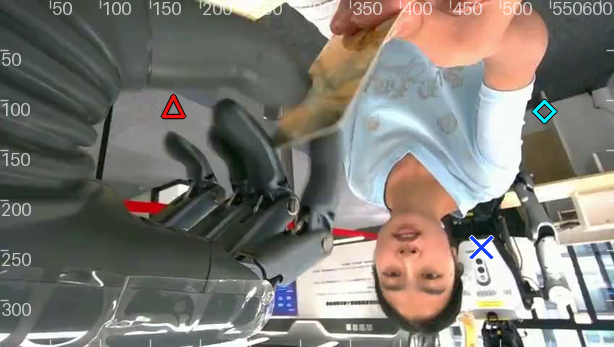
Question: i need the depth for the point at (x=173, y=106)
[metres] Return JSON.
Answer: {"estimate_m": 2.03}

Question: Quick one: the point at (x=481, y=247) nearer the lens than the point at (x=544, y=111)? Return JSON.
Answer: {"estimate": true}

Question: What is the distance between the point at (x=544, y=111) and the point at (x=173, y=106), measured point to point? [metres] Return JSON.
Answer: {"estimate_m": 2.64}

